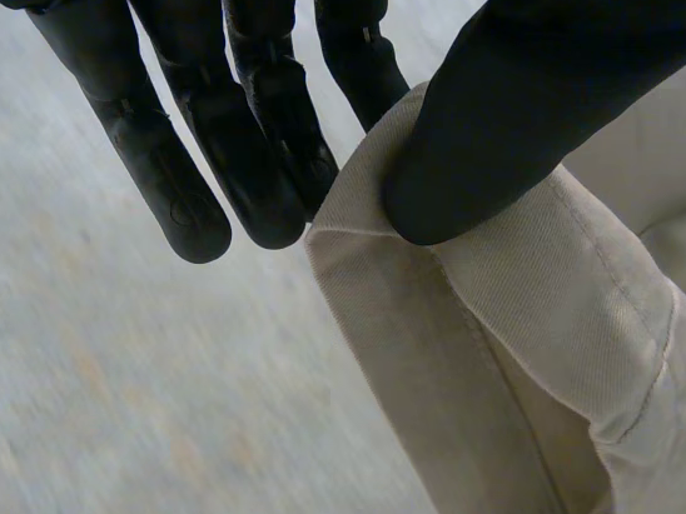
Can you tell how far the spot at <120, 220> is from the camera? Roughly 24.8 in.
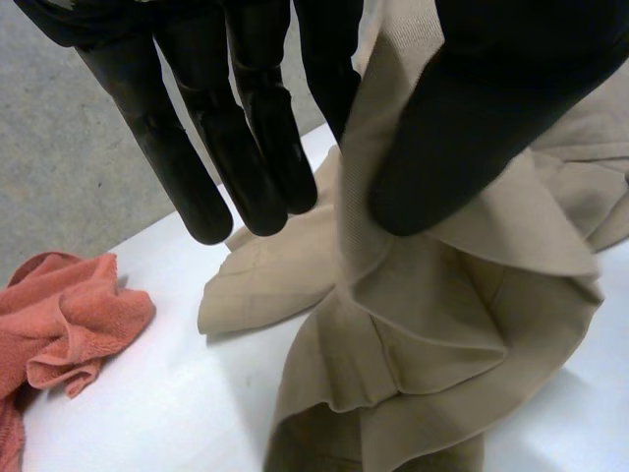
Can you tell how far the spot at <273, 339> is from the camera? Roughly 10.0 in.
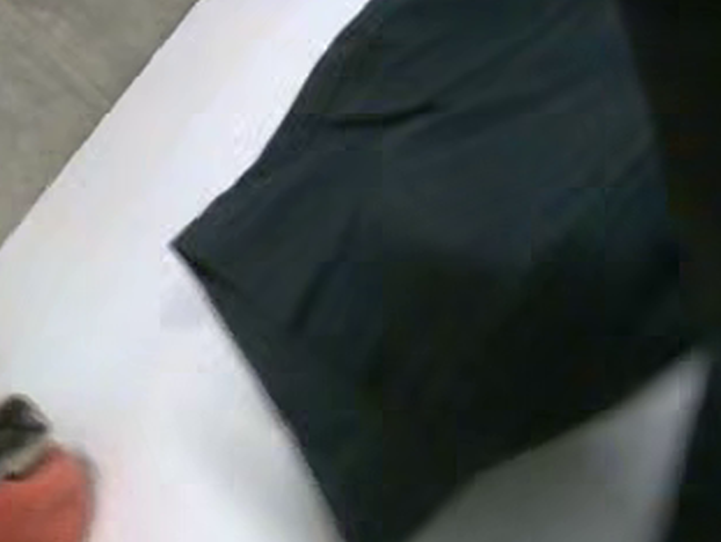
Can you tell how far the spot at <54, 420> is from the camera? Roughly 17.1 in.
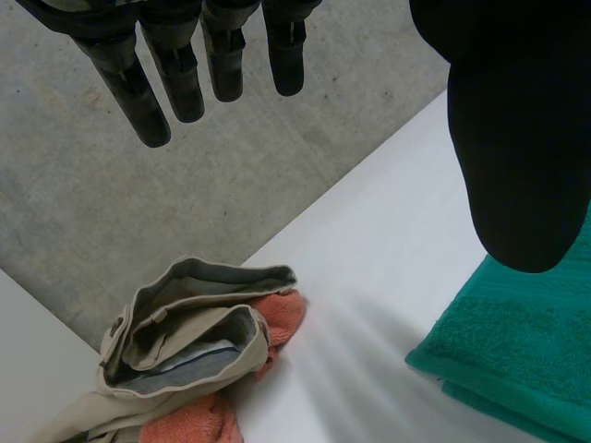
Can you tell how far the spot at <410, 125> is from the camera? Roughly 29.0 in.
